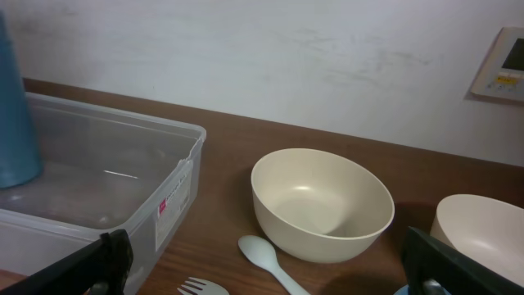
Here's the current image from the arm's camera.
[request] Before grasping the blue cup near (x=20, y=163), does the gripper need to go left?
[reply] Yes.
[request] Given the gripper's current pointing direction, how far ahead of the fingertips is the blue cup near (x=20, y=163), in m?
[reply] 0.223 metres.
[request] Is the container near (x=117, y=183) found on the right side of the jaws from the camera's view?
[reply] No.
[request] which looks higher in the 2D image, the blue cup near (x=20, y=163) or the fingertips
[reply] The blue cup near (x=20, y=163).
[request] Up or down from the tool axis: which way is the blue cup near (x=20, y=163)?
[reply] Down.
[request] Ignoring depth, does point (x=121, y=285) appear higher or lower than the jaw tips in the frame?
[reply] Lower.
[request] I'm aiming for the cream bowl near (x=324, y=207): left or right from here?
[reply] Right.
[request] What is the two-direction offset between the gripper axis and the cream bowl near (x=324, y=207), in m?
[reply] Right: 0.090 metres / down: 0.164 metres.
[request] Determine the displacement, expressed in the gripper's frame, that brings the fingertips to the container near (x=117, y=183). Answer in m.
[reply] Left: 0.200 metres / down: 0.128 metres / forward: 0.241 metres.
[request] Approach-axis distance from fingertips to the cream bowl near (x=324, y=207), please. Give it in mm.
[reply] 235 millimetres.
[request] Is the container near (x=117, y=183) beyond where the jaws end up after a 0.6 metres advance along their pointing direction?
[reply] No.
